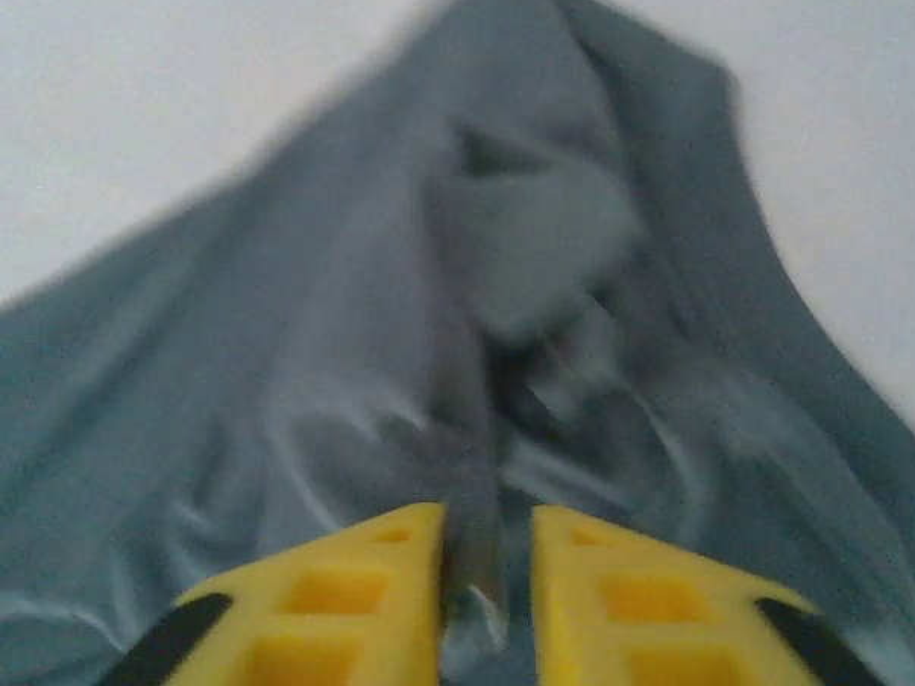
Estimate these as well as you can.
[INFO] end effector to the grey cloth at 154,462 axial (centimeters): 9.3
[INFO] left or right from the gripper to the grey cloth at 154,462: left
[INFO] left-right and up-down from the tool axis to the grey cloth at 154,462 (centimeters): 11.8 to the left, 6.5 down
